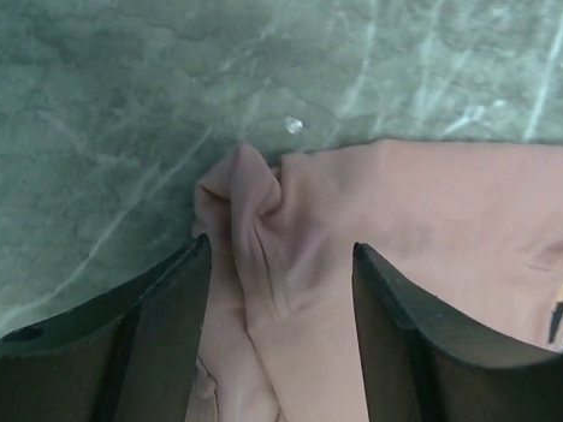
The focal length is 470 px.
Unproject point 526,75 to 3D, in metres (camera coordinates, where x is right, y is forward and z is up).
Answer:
(0.128, 0.237, 0.071)

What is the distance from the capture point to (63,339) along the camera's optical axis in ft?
0.241

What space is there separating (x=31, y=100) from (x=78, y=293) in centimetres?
6.7

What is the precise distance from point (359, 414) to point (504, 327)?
0.370 feet

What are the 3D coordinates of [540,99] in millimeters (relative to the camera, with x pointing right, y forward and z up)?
(142, 248, 61)

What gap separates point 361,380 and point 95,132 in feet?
0.569

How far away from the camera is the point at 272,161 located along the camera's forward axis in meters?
0.185

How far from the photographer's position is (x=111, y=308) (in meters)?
0.091

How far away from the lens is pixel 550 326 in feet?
1.072

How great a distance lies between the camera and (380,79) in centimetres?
19.6

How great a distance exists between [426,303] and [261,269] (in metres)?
0.091

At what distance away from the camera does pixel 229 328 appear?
191 mm

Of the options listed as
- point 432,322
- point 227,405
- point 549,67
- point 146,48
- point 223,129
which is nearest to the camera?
point 432,322

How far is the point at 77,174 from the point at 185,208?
3.9 cm

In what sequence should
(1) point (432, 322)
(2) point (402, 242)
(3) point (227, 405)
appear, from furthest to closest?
(2) point (402, 242) > (3) point (227, 405) > (1) point (432, 322)

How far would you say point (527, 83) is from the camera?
23.9cm

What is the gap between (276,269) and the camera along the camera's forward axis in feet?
0.595

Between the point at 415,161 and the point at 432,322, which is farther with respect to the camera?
the point at 415,161

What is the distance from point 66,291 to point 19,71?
7.3 cm

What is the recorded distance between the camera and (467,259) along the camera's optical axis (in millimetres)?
249

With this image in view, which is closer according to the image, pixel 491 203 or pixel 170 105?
pixel 170 105

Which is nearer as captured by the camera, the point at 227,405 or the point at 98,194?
the point at 98,194

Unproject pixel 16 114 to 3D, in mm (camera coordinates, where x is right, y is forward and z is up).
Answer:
(-78, 140, 28)
